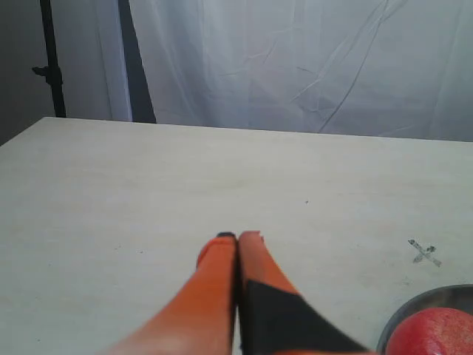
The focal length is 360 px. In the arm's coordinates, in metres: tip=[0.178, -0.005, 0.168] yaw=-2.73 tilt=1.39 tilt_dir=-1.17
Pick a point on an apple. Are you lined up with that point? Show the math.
Apple: pixel (432, 335)
Going straight down, the gripper lands: below the picture
Gap right in the picture ≈ 0.146 m
Gap up in the picture ≈ 0.074 m
Picture right, in the arm's axes = (cos(yaw), sin(yaw)) = (cos(-2.73), sin(-2.73)) = (-0.916, -0.400)
Picture up, in the arm's axes = (-sin(yaw), cos(yaw)) = (0.400, -0.916)
Move = gap right · picture right + gap up · picture up = 0.146 · (-0.916, -0.400) + 0.074 · (0.400, -0.916) = (-0.104, -0.126) m
Goal = tip + move = (0.178, -0.005) + (-0.104, -0.126) = (0.074, -0.131) m
Distance to move = √((-0.104)² + (-0.126)²) = 0.163 m
Lined up (within 0.02 m)? 0.163 ≥ 0.02, so no
